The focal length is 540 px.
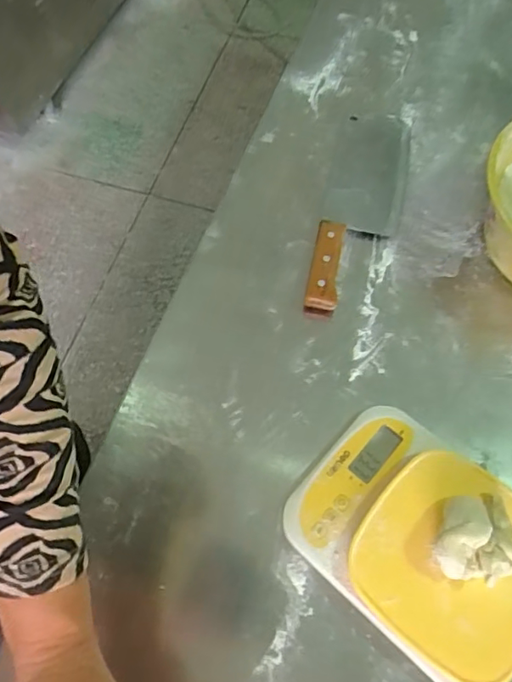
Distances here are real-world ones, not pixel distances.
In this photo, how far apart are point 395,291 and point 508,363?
126 millimetres

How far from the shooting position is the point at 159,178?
5.078 ft

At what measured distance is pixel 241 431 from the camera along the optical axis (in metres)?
0.487

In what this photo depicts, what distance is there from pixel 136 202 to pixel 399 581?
4.423ft

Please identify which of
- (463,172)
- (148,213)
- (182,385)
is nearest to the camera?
(182,385)

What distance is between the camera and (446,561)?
15.54 inches

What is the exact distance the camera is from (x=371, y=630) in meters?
0.421

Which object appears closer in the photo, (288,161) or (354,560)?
(354,560)

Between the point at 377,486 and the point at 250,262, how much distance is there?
258 mm

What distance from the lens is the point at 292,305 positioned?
1.782 feet

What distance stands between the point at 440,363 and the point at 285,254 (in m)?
0.190

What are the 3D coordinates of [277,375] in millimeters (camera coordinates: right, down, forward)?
(20, 33, 509)

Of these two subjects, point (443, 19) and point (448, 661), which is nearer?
point (448, 661)

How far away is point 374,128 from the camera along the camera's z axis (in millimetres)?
634

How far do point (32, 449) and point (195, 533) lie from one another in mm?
531

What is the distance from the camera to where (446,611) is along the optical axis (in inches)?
15.84

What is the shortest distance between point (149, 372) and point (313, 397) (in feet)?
0.522

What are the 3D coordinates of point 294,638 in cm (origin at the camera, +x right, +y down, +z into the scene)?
(2.9, 22.9, 41.8)

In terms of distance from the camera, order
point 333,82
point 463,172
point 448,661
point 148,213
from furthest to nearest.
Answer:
point 148,213 > point 333,82 > point 463,172 > point 448,661

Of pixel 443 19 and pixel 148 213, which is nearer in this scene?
pixel 443 19

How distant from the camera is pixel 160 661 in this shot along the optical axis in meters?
0.406

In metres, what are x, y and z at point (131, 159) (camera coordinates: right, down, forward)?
(-0.368, -0.536, 1.581)

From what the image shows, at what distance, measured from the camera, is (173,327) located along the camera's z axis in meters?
0.537
